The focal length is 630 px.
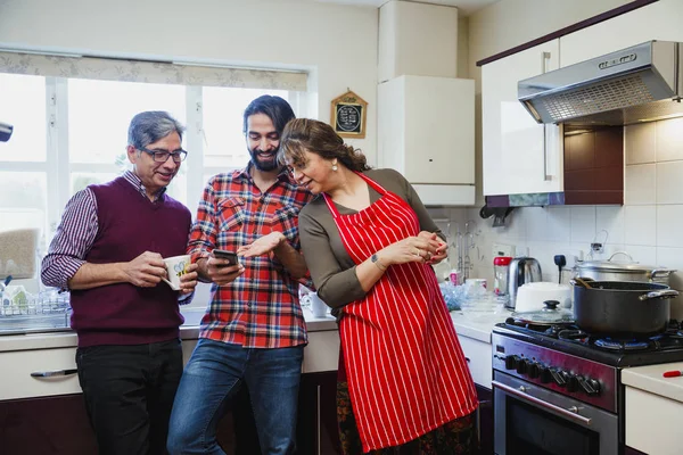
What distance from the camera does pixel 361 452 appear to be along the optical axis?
76.4 inches

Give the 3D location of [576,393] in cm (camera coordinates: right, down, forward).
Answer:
(74, 52, 197)

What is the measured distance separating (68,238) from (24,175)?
4.66 feet

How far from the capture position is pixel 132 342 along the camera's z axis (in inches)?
77.0

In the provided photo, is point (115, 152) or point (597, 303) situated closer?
point (597, 303)

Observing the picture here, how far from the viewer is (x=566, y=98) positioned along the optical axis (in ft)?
7.58

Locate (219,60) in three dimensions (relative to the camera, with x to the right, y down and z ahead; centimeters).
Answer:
(-63, -86, 324)

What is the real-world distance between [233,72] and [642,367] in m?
2.45

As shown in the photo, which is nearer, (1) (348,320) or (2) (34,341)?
(1) (348,320)

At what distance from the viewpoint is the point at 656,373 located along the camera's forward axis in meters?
1.76

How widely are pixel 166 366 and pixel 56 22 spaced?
73.1 inches

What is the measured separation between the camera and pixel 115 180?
6.70 ft

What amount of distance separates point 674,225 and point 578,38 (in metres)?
0.80

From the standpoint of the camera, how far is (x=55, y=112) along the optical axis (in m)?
3.15

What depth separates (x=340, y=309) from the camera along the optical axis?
74.7 inches

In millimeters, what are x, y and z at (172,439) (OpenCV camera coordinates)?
(-506, 635, 1871)

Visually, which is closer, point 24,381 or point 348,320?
point 348,320

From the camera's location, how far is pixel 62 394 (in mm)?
2242

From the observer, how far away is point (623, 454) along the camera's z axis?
1819 millimetres

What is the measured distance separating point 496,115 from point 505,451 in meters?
1.44

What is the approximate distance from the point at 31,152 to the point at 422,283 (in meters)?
2.25

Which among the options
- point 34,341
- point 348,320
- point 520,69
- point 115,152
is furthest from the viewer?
point 115,152

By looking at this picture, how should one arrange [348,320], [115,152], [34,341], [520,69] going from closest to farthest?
[348,320] → [34,341] → [520,69] → [115,152]
